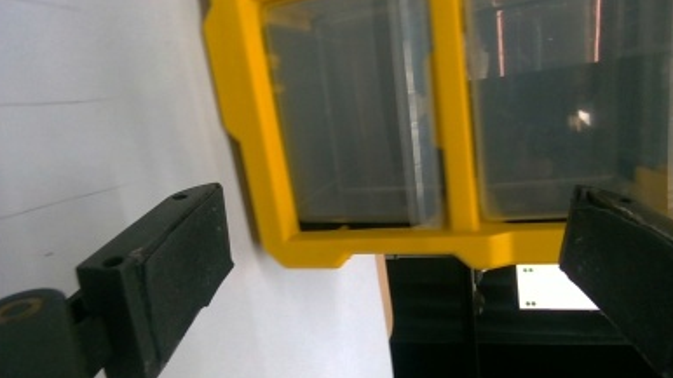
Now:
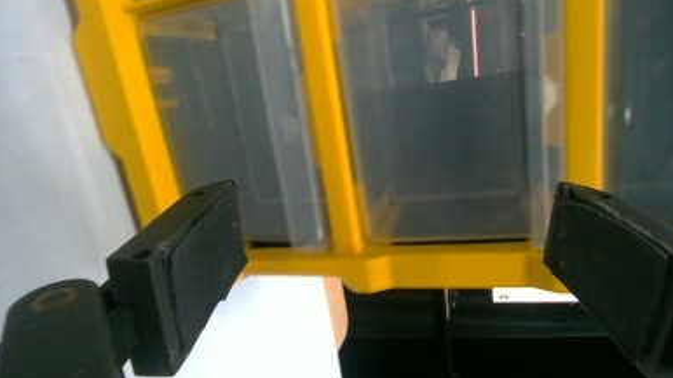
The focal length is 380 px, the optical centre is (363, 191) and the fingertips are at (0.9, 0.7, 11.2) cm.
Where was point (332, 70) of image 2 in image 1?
[460, 52]
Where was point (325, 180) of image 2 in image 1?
[446, 159]
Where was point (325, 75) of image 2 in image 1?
[453, 57]
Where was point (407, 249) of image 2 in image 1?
[526, 226]
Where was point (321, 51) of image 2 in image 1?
[452, 33]
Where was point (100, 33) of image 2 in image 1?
[231, 20]
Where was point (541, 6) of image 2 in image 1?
out of view
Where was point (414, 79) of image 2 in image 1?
[523, 63]
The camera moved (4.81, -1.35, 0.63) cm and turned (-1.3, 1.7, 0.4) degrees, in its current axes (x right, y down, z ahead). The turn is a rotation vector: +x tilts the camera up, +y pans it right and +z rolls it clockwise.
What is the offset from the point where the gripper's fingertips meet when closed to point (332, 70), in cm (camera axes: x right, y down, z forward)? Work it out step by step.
Match in image 1: (460, 52)
Lens distortion: small
Without the rotation = (460, 52) rotated by (1.3, -1.7, -0.4) degrees = (448, 43)
Shift in x = 448 − 332 = 116 px
Pixels from centre = 448 − 363 = 85 px
Depth = (focal length × move right − pixels from centre × move ahead) ÷ shift = (380 × 4.81 − 85 × 0.63) ÷ 116 = (1827.8 − 53.55) ÷ 116 = 1774.25 ÷ 116 = 15.3 cm
Right of the camera = (x − centre x) × depth ÷ focal length = (332 − 363) × 15.3 ÷ 380 = -1.2 cm
Down from the camera = (y − centre y) × depth ÷ focal length = (70 − 191) × 15.3 ÷ 380 = -4.9 cm
Offset = (right, down, depth) − fingertips = (-1.2, -4.9, 15.3) − (0.9, 0.7, 11.2) = (-2.1, -5.6, 4.1) cm
If I closed now, would that point be between the fingertips? no
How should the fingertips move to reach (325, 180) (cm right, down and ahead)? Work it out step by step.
Match in image 1: (446, 159)
Lens distortion: small
Without the rotation = (446, 159) rotated by (1.3, -1.7, -0.4) degrees = (434, 150)
Shift in x = 434 − 325 = 109 px
Pixels from centre = 434 − 363 = 71 px
Depth = (focal length × move right − pixels from centre × move ahead) ÷ shift = (380 × 4.81 − 71 × 0.63) ÷ 109 = (1827.8 − 44.73) ÷ 109 = 1783.07 ÷ 109 = 16.4 cm
Right of the camera = (x − centre x) × depth ÷ focal length = (325 − 363) × 16.4 ÷ 380 = -1.6 cm
Down from the camera = (y − centre y) × depth ÷ focal length = (180 − 191) × 16.4 ÷ 380 = -0.5 cm
Offset = (right, down, depth) − fingertips = (-1.6, -0.5, 16.4) − (0.9, 0.7, 11.2) = (-2.5, -1.2, 5.2) cm
If I closed now, would that point be between the fingertips? no
